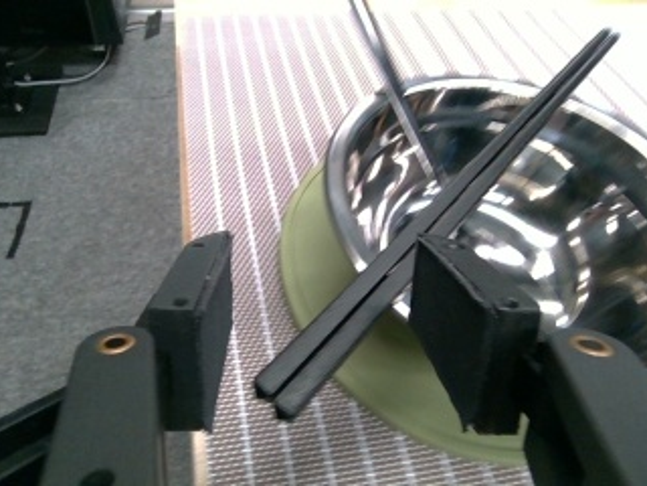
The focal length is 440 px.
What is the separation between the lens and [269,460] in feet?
0.471

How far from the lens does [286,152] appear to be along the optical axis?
22.8cm

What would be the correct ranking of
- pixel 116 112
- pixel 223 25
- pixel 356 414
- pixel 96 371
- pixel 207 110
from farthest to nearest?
1. pixel 116 112
2. pixel 223 25
3. pixel 207 110
4. pixel 356 414
5. pixel 96 371

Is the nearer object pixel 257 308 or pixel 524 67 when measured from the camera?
pixel 257 308

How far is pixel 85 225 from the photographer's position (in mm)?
954

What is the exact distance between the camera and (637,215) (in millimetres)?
179

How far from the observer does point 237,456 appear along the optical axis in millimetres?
143

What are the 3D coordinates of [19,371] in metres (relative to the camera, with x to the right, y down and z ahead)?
(-0.561, 0.237, 0.757)

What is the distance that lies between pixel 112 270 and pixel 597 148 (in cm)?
90.9

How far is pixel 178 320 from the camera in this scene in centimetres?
6.9

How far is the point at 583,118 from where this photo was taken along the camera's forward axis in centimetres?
18.9

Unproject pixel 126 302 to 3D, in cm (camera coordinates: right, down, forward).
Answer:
(-40.1, 12.1, 85.9)

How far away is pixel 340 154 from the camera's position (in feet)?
0.516

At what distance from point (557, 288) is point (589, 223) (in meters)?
0.030

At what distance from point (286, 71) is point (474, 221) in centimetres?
14.6

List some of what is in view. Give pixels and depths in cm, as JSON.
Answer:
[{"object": "steel bowl", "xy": [603, 233], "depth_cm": 18.8}]

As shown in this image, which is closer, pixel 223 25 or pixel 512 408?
pixel 512 408
